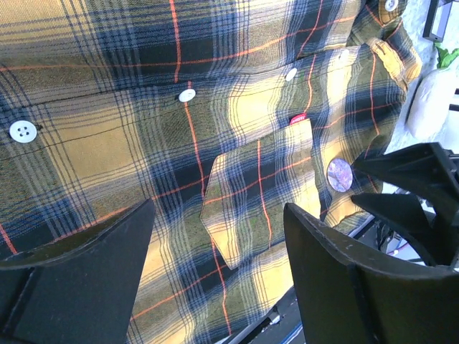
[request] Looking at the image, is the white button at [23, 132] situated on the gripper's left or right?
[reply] left
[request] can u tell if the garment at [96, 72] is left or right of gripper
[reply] left
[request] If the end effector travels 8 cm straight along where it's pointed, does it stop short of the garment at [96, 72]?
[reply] no
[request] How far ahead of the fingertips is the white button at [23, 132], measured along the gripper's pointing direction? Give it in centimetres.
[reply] 3.4 cm
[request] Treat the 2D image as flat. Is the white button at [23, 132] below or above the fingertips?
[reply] above
